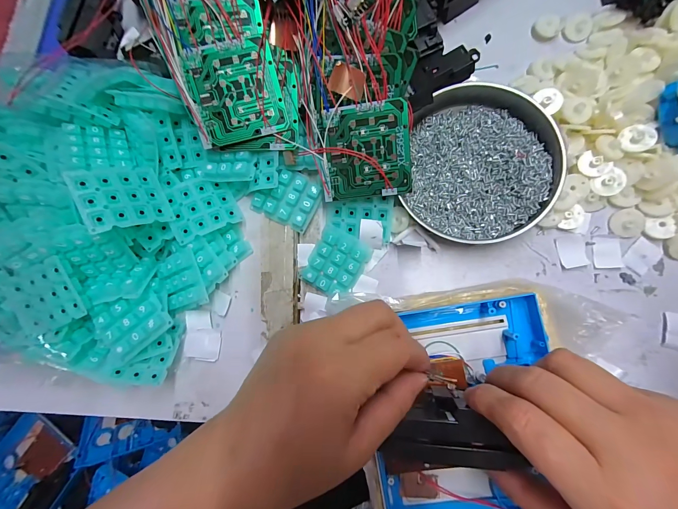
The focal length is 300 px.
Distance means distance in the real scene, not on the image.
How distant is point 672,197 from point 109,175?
44.8 cm

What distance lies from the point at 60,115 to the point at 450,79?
0.325m

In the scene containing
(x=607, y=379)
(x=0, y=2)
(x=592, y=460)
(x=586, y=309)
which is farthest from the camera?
(x=0, y=2)

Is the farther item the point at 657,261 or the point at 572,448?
the point at 657,261

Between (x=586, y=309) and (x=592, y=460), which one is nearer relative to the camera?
(x=592, y=460)

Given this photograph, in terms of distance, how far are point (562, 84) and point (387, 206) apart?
18.7cm

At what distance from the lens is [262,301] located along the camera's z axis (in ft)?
0.888

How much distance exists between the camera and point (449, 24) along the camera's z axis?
11.38 inches

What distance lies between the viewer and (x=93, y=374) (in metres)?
0.244

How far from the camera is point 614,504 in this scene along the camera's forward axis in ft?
0.388

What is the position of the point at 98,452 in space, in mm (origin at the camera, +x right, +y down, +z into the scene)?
(-413, 338, 508)

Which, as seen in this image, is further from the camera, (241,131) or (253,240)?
(253,240)

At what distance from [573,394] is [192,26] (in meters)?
0.345

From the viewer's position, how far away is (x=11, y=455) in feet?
1.799

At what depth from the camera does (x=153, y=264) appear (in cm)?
27.1

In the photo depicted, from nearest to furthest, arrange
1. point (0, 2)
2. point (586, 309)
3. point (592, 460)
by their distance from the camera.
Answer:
1. point (592, 460)
2. point (586, 309)
3. point (0, 2)

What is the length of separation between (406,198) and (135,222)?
22.4 centimetres

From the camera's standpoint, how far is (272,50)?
0.245 meters

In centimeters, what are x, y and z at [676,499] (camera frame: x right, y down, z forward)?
(13.0, 9.4, 11.4)

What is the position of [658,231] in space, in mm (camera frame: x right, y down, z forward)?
(260, -19, 241)

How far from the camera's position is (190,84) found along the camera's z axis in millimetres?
235

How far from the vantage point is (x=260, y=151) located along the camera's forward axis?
0.852 feet

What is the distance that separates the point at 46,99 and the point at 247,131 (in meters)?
0.157
